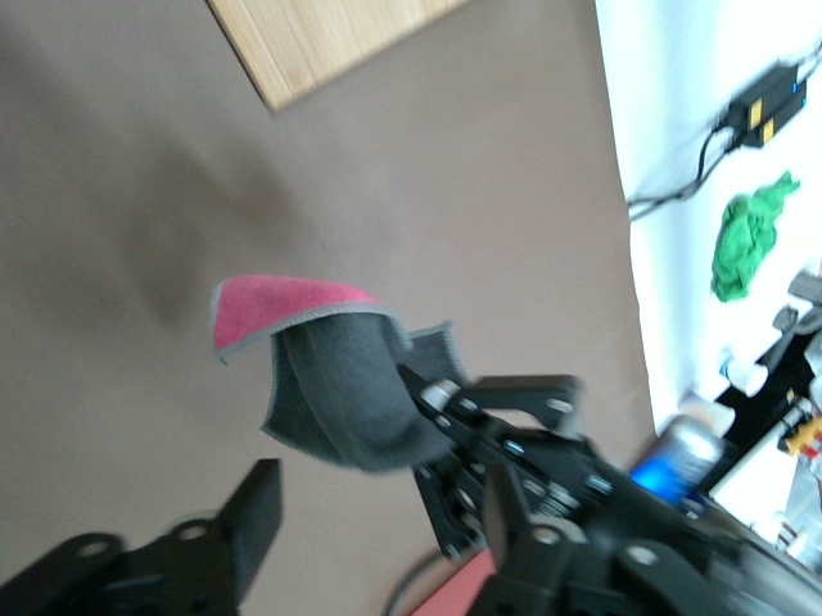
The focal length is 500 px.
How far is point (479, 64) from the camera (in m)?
0.471
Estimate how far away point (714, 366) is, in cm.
106.9
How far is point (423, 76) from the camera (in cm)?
44.7
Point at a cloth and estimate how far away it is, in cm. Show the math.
Pixel: (746, 240)
Edges: (719, 300), (767, 186)
Span in the image = sqrt((767 - 719)**2 + (300 - 186)**2) = 124 px
Actual span ~ 20.9 cm
Distance = focal length * actual span / span in the image = 500 * 20.9 / 124 = 84.3 cm
